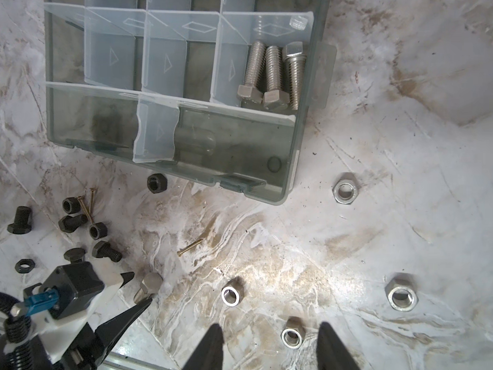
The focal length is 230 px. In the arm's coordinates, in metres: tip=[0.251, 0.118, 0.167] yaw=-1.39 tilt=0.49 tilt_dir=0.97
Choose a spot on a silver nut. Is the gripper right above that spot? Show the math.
Silver nut: pixel (402, 296)
Where the gripper would land: (320, 238)
Error right in the picture ≈ 0.077 m
Error up in the picture ≈ -0.045 m
Picture right, in the arm's axes = (cos(yaw), sin(yaw)) = (cos(-1.39), sin(-1.39)) = (0.180, -0.984)
Picture up, in the arm's axes = (-sin(yaw), cos(yaw)) = (0.984, 0.180)
Move = error right × picture right + error up × picture up = 0.077 × (0.180, -0.984) + (-0.045) × (0.984, 0.180) = (-0.030, -0.084) m
Goal = tip + move = (0.251, 0.118) + (-0.030, -0.084) = (0.221, 0.034) m
Length of the move = √((-0.030)² + (-0.084)²) = 0.089 m
Lined up (within 0.02 m)? 0.089 ≥ 0.02, so no
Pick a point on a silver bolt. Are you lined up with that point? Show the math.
Silver bolt: pixel (276, 97)
Where the gripper would land: (320, 238)
Error right in the picture ≈ -0.037 m
Error up in the picture ≈ 0.124 m
Picture right, in the arm's axes = (cos(yaw), sin(yaw)) = (cos(-1.39), sin(-1.39)) = (0.180, -0.984)
Picture up, in the arm's axes = (-sin(yaw), cos(yaw)) = (0.984, 0.180)
Move = error right × picture right + error up × picture up = -0.037 × (0.180, -0.984) + 0.124 × (0.984, 0.180) = (0.115, 0.059) m
Goal = tip + move = (0.251, 0.118) + (0.115, 0.059) = (0.366, 0.177) m
Length of the move = √(0.115² + 0.059²) = 0.129 m
Lined up (within 0.02 m)? 0.129 ≥ 0.02, so no
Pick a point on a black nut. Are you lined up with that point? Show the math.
Black nut: pixel (157, 182)
Where the gripper would land: (320, 238)
Error right in the picture ≈ -0.201 m
Error up in the picture ≈ 0.052 m
Picture right, in the arm's axes = (cos(yaw), sin(yaw)) = (cos(-1.39), sin(-1.39)) = (0.180, -0.984)
Picture up, in the arm's axes = (-sin(yaw), cos(yaw)) = (0.984, 0.180)
Move = error right × picture right + error up × picture up = -0.201 × (0.180, -0.984) + 0.052 × (0.984, 0.180) = (0.015, 0.207) m
Goal = tip + move = (0.251, 0.118) + (0.015, 0.207) = (0.266, 0.325) m
Length of the move = √(0.015² + 0.207²) = 0.208 m
Lined up (within 0.02 m)? 0.208 ≥ 0.02, so no
